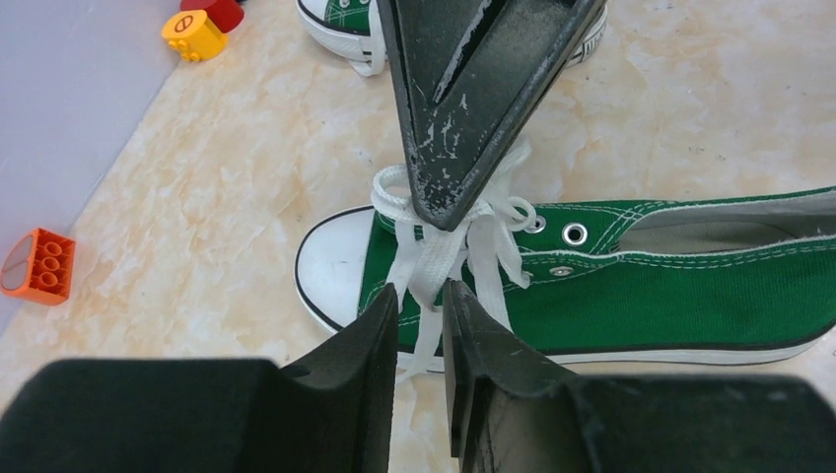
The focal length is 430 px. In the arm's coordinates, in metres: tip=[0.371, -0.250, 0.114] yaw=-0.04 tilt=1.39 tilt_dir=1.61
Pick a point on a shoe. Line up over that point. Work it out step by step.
Shoe: pixel (340, 22)
Spot straight below the gripper: (425, 292)
Gap right in the picture: about -0.092 m
Gap up in the picture: about 0.257 m
Picture right, in the arm's axes = (cos(yaw), sin(yaw)) = (cos(-0.04), sin(-0.04)) = (0.999, -0.040)
Picture up, in the arm's axes = (-sin(yaw), cos(yaw)) = (0.040, 0.999)
Move = gap right * picture right + gap up * picture up = -0.092 * (0.999, -0.040) + 0.257 * (0.040, 0.999) = (-0.082, 0.260) m
Goal = tip + move = (0.371, -0.250) + (-0.082, 0.260) = (0.289, 0.010) m
Length of the move = sqrt((-0.082)^2 + 0.260^2) = 0.273 m
Lined up already (within 0.02 m)? 0.273 >= 0.02, so no
